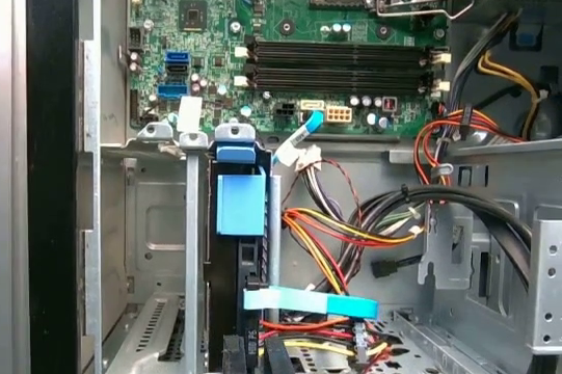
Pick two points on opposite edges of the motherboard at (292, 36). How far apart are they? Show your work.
True size ≈ 24.3 cm
Opposite edges: (128, 33), (446, 40)
Size in pixels = √((446 − 128)² + (40 − 33)²) = 318 px
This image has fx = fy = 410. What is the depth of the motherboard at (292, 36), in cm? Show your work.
Distance = focal length × true size / size in pixels = 410 × 24.3 / 318 = 31.3 cm
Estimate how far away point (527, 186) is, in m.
0.231
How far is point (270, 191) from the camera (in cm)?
18.8
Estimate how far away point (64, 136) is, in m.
0.159
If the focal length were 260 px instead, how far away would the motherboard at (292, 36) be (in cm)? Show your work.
Distance = focal length × true size / size in pixels = 260 × 24.3 / 318 = 19.9 cm
